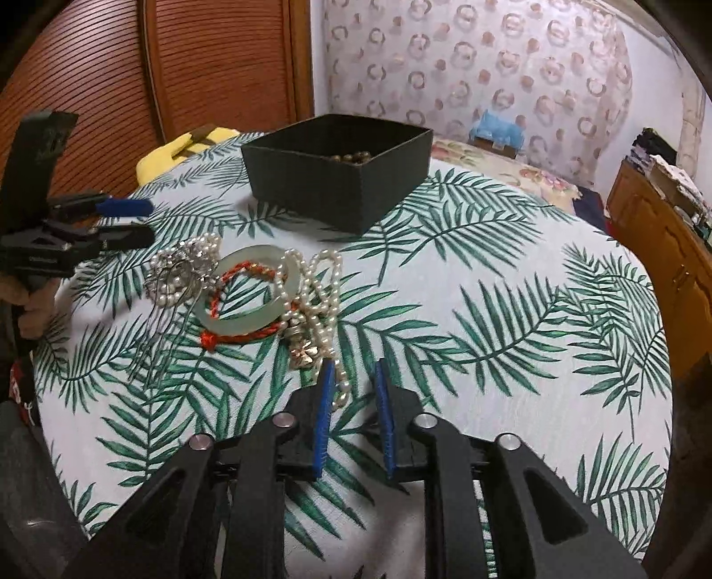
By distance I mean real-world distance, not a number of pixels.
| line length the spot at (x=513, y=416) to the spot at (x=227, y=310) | 0.173 metres |
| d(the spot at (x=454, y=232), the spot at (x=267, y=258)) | 0.141 metres |
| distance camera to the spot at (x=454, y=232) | 0.202 metres |
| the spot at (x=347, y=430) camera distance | 0.113 metres |
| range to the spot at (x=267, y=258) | 0.174 metres |
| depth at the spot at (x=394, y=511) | 0.089 metres |
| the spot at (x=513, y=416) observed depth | 0.111 metres |
